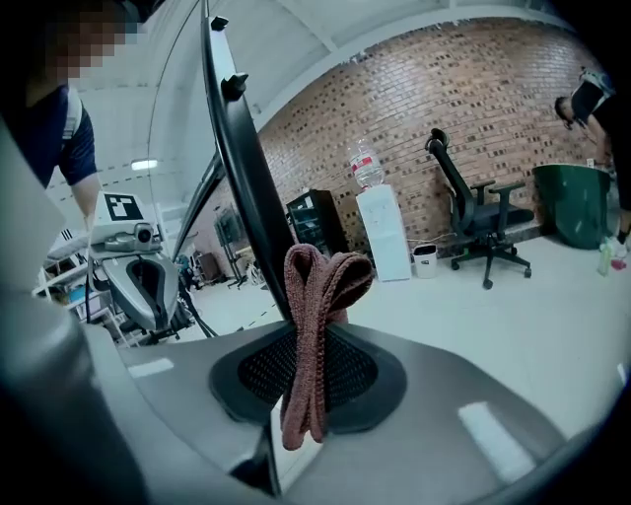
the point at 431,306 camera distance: 74 centimeters.
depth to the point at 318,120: 137 centimeters.
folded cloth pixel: 313,316
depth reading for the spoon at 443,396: Spoon not found.
